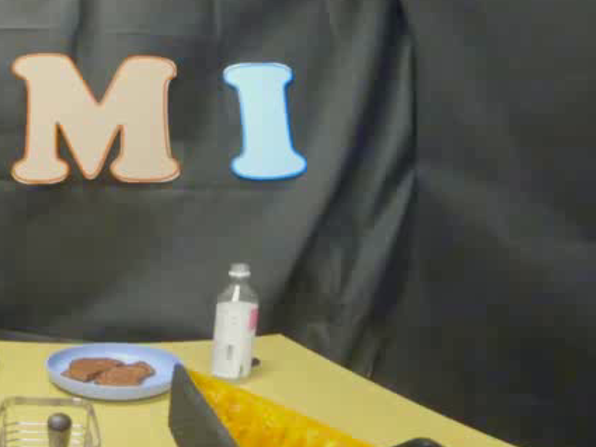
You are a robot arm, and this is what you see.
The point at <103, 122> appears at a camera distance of 83.3 centimeters.
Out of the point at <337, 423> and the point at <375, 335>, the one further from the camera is the point at <375, 335>.
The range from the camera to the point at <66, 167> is 80.5 centimeters.
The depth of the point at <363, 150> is 101.9 centimeters.
